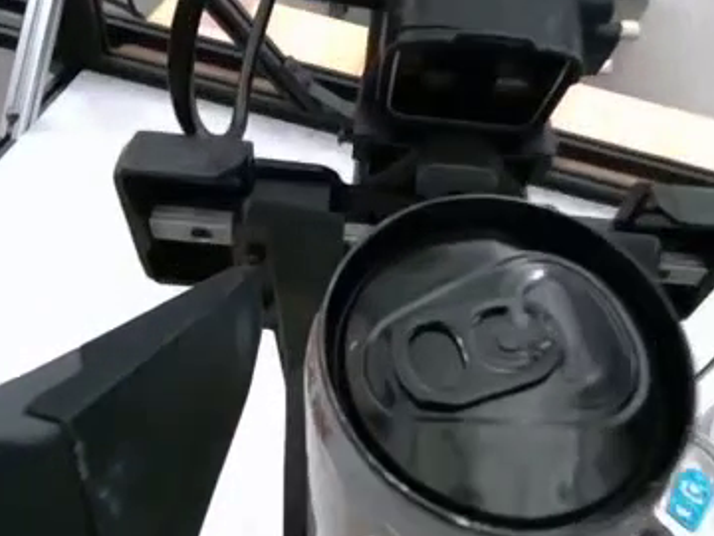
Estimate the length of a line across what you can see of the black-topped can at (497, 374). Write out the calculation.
Physical size ≈ 5.8 cm
Edges: (308, 374), (691, 374)
Size in pixels = 691 - 308 = 383 px
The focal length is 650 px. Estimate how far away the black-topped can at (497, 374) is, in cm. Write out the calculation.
Distance from the camera = focal length · physical size / size in pixels = 650 · 5.8 / 383 = 9.8 cm
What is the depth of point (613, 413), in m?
0.095
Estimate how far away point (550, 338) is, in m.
0.101
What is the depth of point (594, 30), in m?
0.173
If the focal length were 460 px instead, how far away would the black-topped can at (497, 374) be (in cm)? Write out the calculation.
Distance from the camera = focal length · physical size / size in pixels = 460 · 5.8 / 383 = 7.0 cm
